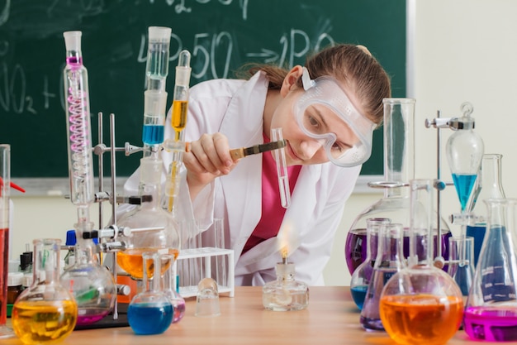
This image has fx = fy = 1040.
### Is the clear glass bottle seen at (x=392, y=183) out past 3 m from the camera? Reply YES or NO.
NO

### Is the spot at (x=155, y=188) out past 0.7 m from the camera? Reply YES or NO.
YES

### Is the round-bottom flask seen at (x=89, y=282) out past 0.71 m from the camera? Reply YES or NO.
YES

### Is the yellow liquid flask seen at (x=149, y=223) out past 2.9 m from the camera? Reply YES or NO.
NO

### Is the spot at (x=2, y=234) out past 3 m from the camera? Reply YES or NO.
NO

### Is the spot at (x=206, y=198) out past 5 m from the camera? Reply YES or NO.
NO

